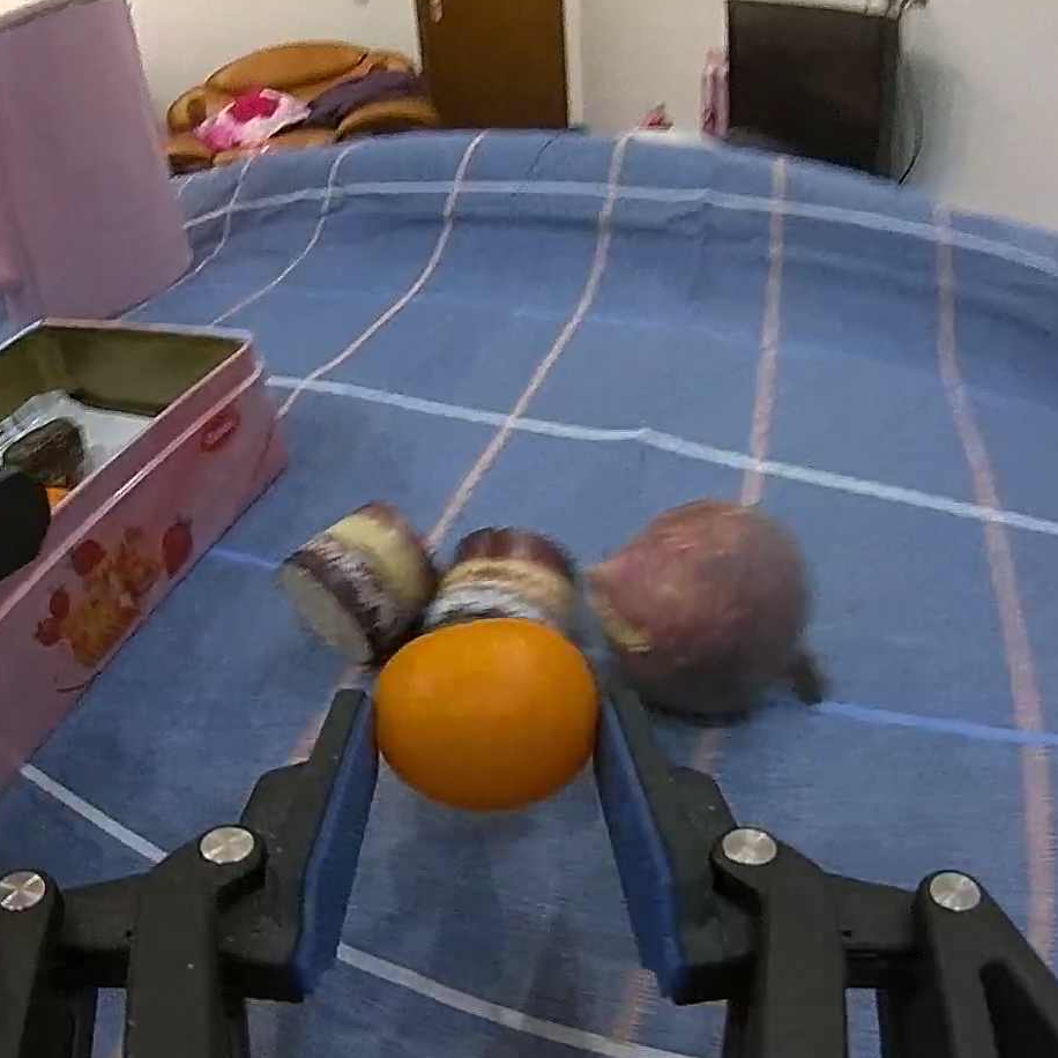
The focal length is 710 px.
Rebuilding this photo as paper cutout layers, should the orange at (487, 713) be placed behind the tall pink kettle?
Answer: no
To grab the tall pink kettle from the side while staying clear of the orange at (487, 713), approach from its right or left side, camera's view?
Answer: left
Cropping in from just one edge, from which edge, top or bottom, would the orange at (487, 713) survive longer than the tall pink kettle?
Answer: top
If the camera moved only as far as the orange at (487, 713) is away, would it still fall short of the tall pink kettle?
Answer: yes
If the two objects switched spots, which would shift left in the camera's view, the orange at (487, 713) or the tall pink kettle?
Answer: the orange
